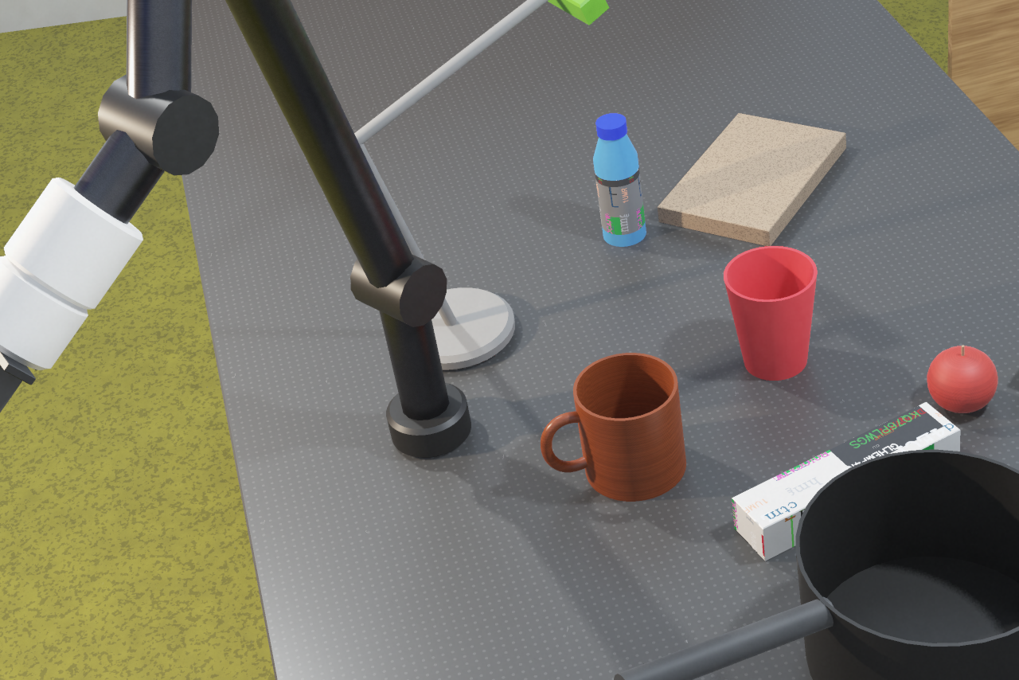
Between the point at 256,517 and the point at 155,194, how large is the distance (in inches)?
77.71

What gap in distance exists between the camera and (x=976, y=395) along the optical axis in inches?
60.45

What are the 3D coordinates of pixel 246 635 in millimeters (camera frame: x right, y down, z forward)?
(-369, 415, 2504)

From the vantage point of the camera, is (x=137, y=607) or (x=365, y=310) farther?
(x=137, y=607)

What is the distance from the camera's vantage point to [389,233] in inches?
58.26

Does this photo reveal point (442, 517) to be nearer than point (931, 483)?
No

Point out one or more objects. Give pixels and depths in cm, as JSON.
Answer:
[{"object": "mug", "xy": [625, 444], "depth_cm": 150.0}, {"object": "box", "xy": [752, 179], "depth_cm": 186.3}]

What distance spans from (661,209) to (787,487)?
0.461 m

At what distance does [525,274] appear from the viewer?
1.823m

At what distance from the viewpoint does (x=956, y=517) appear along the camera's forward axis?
4.608ft

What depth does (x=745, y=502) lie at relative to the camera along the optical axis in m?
1.466

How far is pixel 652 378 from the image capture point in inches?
61.32

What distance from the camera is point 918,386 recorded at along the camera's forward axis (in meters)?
1.605

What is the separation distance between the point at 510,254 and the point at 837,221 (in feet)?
1.103

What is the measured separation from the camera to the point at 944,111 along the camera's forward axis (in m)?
1.949

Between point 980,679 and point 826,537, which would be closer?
point 980,679

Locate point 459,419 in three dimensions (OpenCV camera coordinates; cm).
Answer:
(-4.5, 7.2, 161.1)

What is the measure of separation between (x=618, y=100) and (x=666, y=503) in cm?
67.6
